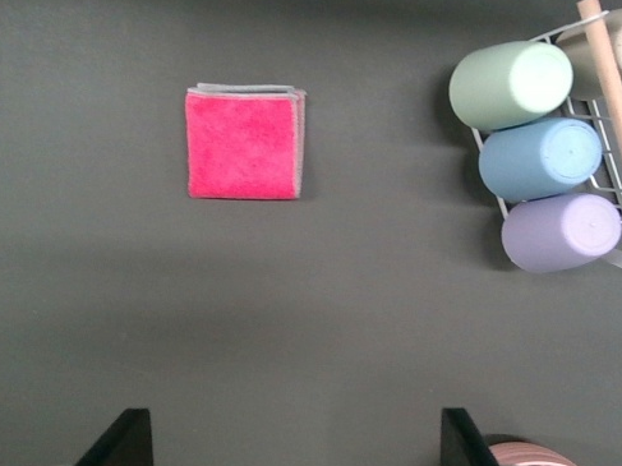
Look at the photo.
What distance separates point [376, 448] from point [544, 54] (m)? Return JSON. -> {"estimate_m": 0.487}
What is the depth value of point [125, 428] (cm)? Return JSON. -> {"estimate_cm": 13.3}
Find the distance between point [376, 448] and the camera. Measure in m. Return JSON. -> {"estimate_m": 0.618}
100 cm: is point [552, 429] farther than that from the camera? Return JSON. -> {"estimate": false}
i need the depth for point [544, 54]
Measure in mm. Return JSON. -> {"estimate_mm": 381}
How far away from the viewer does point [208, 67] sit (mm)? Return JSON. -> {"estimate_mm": 540}
